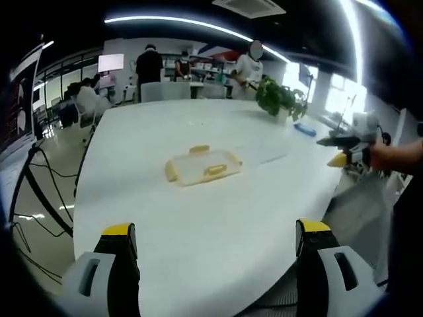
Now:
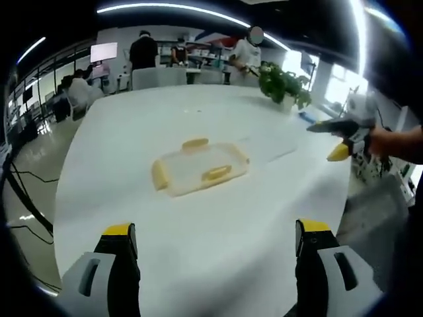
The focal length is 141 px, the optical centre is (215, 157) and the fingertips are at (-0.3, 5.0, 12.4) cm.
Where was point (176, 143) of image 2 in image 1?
[184, 148]
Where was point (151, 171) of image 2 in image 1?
[164, 167]
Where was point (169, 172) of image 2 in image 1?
[179, 168]
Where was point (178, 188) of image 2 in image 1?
[185, 181]
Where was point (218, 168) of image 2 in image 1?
[216, 166]
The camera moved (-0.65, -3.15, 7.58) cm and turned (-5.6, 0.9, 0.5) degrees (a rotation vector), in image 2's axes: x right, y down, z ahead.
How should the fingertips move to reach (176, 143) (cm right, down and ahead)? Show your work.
In image 1: (184, 148)
Lens distortion: small
With the camera's turn undone = (184, 148) rotated by (5.6, -0.9, -0.5) degrees = (181, 134)
Shift in y = 134 - 143 = -9 px, too small to triangulate
Estimated depth ≈ 34.1 cm
Right of the camera ≈ -9.7 cm
Down from the camera ≈ -3.6 cm
Offset = (right, down, depth) - fingertips = (-9.7, -3.6, 34.1) - (-0.3, 5.0, 12.4) = (-9.4, -8.6, 21.7) cm
Between the fingers? no
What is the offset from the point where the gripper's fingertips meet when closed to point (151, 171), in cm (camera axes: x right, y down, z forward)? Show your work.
In image 1: (164, 167)
Lens distortion: small
With the camera's turn undone = (164, 167) rotated by (5.6, -0.9, -0.5) degrees = (162, 154)
Shift in y = 154 - 171 = -17 px
Pixels from centre = 154 - 157 = -3 px
Depth = (focal length × move down - pixels from centre × move ahead) / shift = (141 × (-3.15) - (-3) × 7.58) / (-17) = (-444.15 - (-22.74)) / (-17) = -421.41 / (-17) = 24.8 cm
Right of the camera ≈ -12.3 cm
Down from the camera ≈ 2.6 cm
Offset = (right, down, depth) - fingertips = (-12.3, 2.6, 24.8) - (-0.3, 5.0, 12.4) = (-12.0, -2.4, 12.4) cm
Between the fingers? no
